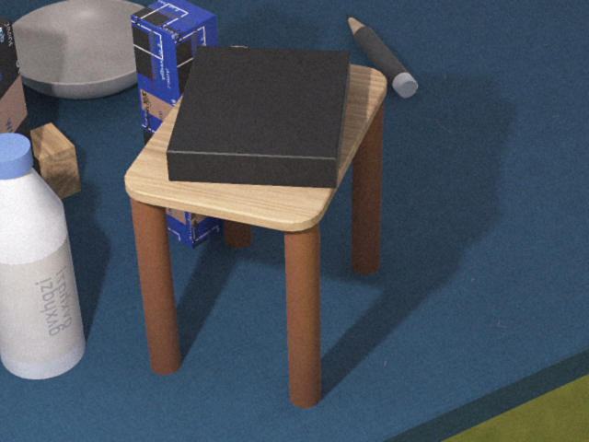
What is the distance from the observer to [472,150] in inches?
43.12

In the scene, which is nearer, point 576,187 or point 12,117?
point 12,117

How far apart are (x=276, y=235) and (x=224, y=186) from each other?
218mm

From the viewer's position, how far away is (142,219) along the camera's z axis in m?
0.82

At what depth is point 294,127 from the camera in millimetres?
809

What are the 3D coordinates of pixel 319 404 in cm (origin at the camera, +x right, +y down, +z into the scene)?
(1.6, 11.9, 88.0)

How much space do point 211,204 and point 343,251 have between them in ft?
0.75

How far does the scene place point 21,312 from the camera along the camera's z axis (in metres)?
0.86

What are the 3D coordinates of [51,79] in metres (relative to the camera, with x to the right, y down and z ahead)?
(-0.212, -0.123, 1.182)

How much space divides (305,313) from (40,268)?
0.552 ft

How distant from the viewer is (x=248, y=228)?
99.9 cm

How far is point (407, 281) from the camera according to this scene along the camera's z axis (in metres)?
0.97

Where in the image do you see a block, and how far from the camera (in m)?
(55, 160), 1.033 m

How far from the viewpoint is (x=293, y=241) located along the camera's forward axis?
79.2 centimetres

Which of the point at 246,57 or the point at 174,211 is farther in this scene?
the point at 174,211

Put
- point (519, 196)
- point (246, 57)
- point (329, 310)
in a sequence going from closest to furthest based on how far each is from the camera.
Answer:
point (246, 57)
point (329, 310)
point (519, 196)

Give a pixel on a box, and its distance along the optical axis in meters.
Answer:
(261, 117), 0.818 meters

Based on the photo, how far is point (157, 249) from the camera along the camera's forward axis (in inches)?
32.94

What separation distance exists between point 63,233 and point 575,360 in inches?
13.89
